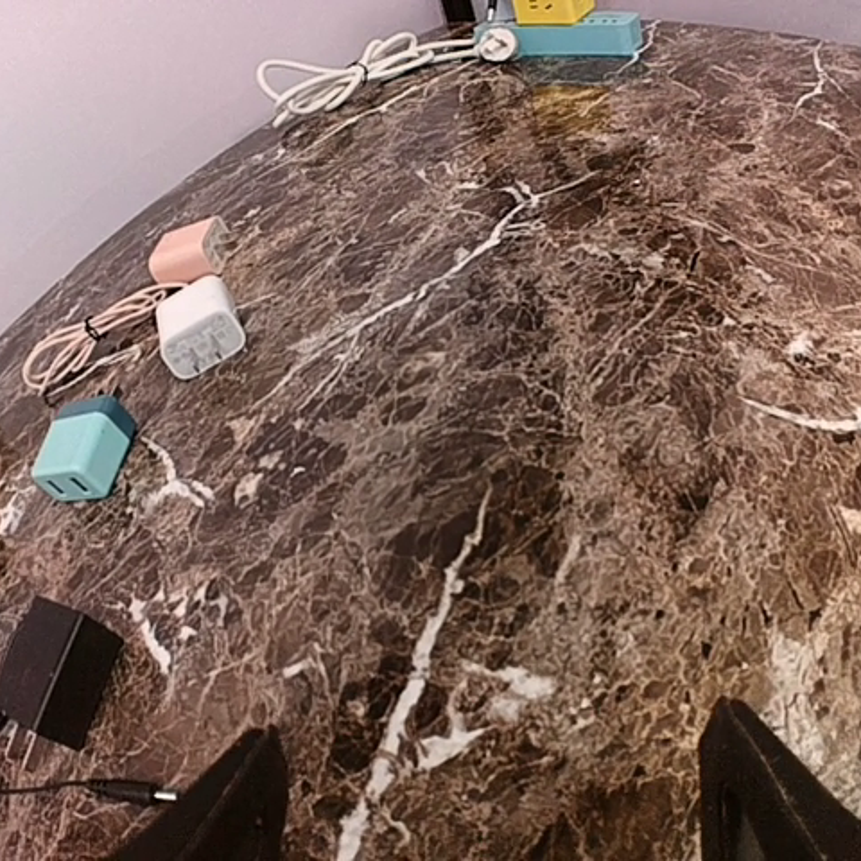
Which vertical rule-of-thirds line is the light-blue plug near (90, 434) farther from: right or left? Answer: right
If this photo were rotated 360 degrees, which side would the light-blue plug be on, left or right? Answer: left
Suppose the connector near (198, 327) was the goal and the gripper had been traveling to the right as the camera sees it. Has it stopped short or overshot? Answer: overshot
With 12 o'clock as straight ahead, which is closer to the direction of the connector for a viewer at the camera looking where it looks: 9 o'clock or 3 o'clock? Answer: 9 o'clock
